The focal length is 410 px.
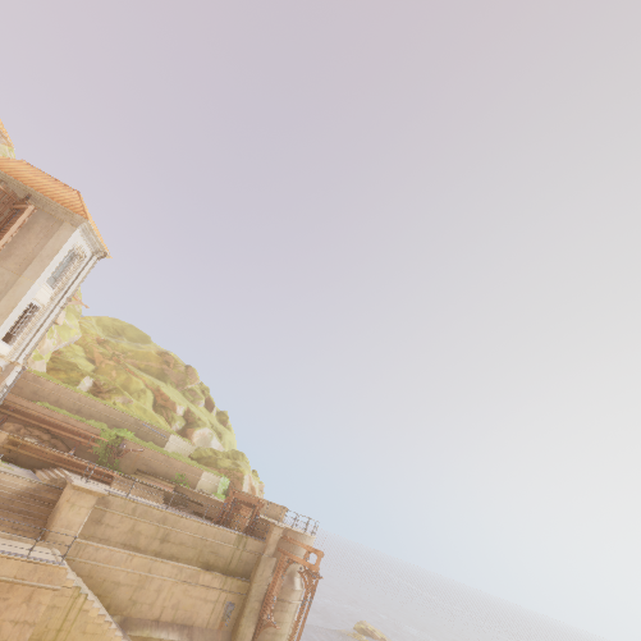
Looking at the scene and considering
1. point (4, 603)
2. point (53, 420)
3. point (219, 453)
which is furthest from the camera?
point (219, 453)

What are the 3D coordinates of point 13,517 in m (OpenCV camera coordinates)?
(-12.45, 8.09, 16.73)

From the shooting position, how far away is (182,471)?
27454 mm

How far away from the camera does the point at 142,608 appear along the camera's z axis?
18957 mm

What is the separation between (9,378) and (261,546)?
668 inches

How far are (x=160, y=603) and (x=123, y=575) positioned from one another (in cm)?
252

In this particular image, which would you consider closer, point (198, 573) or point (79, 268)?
point (198, 573)

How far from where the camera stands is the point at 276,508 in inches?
1197

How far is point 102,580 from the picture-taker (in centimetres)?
1810

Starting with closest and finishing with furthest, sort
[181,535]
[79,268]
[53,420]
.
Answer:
[181,535], [53,420], [79,268]

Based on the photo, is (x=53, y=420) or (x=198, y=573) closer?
(x=198, y=573)

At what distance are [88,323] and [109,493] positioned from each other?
2649 centimetres

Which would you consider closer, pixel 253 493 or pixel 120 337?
pixel 253 493

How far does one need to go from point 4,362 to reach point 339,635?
42.1 m

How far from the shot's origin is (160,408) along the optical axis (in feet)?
120

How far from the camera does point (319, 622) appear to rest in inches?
1898

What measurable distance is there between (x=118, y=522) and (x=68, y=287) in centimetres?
1434

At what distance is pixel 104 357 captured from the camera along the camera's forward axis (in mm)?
37744

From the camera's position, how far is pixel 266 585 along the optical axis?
22.9 meters

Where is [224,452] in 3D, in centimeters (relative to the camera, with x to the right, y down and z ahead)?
(-865, 1213, 3688)

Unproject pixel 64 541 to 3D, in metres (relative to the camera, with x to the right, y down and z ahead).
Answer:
(-10.67, 9.33, 17.06)

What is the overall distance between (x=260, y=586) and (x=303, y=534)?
392 cm

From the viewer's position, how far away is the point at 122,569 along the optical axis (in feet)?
60.7
